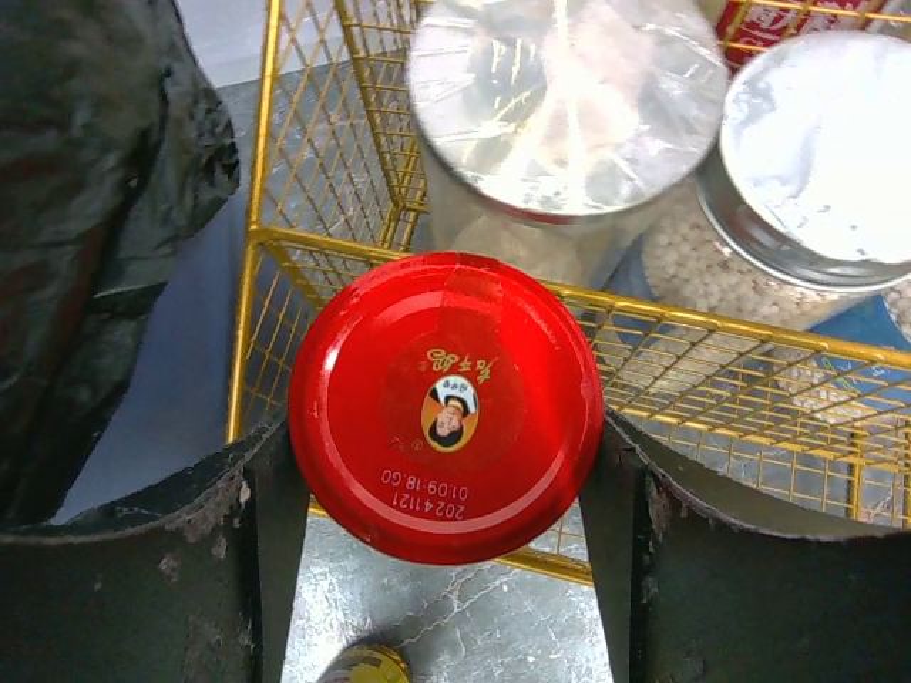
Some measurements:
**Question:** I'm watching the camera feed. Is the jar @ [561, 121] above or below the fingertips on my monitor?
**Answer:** The jar @ [561, 121] appears above the fingertips in the picture.

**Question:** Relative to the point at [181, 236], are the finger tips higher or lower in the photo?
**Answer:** In the photo, the finger tips appear lower than the point at [181, 236].

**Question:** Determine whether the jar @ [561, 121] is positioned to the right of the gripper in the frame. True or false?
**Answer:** True

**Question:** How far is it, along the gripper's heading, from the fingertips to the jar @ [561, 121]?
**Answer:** About 26 mm along the axis.

